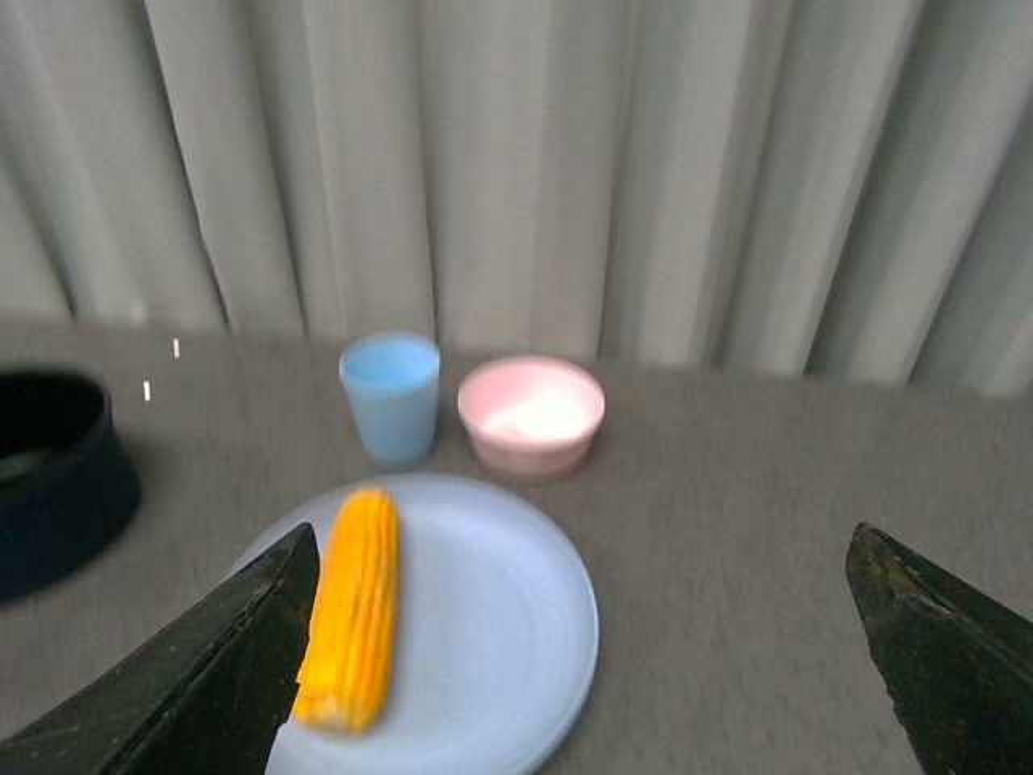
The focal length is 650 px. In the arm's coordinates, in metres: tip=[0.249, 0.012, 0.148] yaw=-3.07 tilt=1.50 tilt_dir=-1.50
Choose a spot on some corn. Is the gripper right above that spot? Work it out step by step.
Corn: at (346, 666)
Where the gripper would land: below the picture
Error right in the picture ≈ -0.090 m
Error up in the picture ≈ 0.120 m
Picture right, in the arm's axes = (cos(yaw), sin(yaw)) = (cos(-3.07), sin(-3.07)) = (-0.997, -0.072)
Picture up, in the arm's axes = (-sin(yaw), cos(yaw)) = (0.072, -0.997)
Move = error right × picture right + error up × picture up = -0.090 × (-0.997, -0.072) + 0.120 × (0.072, -0.997) = (0.098, -0.113) m
New position = tip + move = (0.249, 0.012) + (0.098, -0.113) = (0.347, -0.101) m
Distance to move = √(0.098² + (-0.113)²) = 0.150 m
Lined up (within 0.02 m)? 0.150 ≥ 0.02, so no
